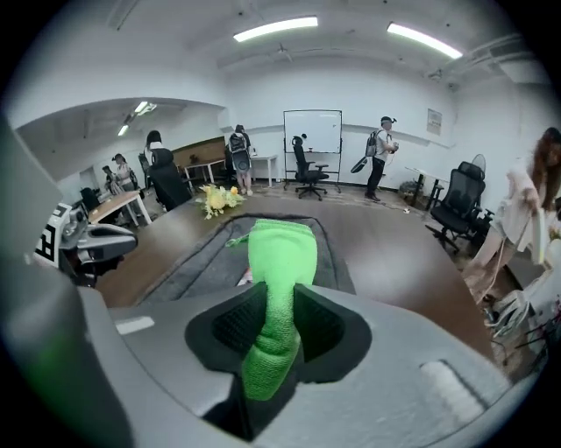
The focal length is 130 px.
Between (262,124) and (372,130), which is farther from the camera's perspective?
(262,124)

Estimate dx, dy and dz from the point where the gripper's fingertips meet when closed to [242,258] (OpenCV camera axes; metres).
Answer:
(-0.080, 0.034, 0.176)

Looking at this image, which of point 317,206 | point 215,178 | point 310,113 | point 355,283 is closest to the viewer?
point 355,283

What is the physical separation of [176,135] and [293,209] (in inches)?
220.04

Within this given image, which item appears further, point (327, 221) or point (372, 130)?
point (372, 130)

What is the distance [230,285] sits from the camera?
0.708 feet

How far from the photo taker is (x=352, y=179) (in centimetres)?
290.0

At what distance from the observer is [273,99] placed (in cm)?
240.6

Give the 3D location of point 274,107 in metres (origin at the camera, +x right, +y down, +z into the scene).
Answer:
(-0.157, -2.585, 2.507)

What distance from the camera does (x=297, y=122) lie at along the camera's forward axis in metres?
2.365

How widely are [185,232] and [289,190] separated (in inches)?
103.18

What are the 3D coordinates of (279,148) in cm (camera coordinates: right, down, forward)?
(-6.1, -178.8, 309.1)

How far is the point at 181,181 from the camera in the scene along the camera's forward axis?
1.197 metres

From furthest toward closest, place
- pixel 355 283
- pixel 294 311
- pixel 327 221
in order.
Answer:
1. pixel 327 221
2. pixel 355 283
3. pixel 294 311

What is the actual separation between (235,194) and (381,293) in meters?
0.642

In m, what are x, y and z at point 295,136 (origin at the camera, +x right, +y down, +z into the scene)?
(0.243, -1.418, 2.053)

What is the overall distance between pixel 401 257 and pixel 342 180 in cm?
312.7

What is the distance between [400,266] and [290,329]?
0.333 m

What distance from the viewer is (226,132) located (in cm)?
309.2

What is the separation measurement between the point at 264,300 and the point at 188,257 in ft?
0.780

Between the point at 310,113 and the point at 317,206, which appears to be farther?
the point at 310,113

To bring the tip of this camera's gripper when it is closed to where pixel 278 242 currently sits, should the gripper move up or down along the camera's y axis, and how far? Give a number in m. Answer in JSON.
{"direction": "up", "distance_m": 0.033}

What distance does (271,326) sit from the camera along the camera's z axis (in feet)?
0.292

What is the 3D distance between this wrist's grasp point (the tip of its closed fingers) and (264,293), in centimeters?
1.6

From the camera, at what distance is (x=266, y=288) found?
9.6 centimetres

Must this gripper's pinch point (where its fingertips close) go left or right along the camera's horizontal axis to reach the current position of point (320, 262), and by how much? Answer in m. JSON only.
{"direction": "right", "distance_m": 0.077}

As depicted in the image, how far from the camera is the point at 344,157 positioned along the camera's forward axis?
2.712m
